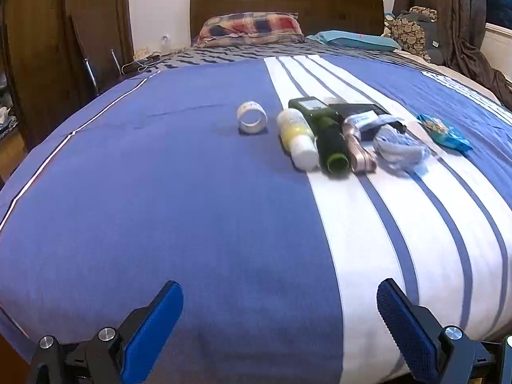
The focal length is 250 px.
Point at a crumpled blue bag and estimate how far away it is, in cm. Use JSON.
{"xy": [400, 149], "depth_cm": 19.2}
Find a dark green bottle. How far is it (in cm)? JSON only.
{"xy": [327, 136], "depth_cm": 21.8}
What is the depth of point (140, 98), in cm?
43.7
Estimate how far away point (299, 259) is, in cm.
14.9
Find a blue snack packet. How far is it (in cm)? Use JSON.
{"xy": [444, 133], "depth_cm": 23.9}
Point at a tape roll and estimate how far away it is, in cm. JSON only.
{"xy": [251, 118], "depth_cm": 25.9}
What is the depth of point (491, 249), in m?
0.146
